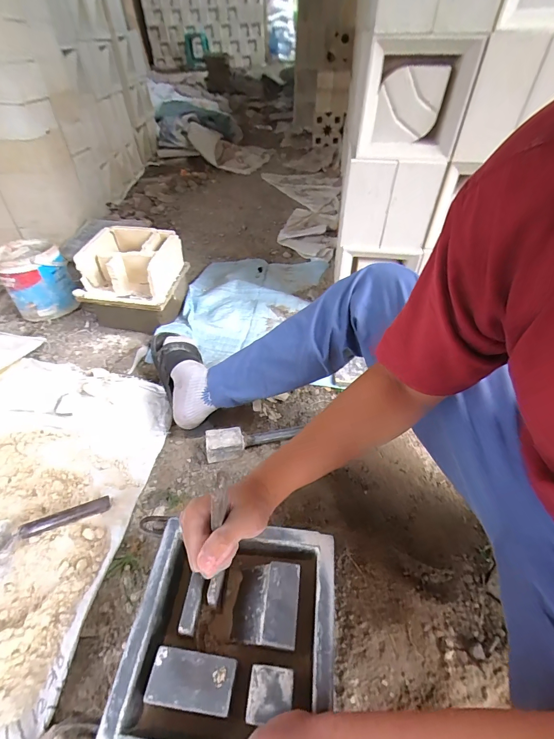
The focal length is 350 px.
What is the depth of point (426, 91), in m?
0.70
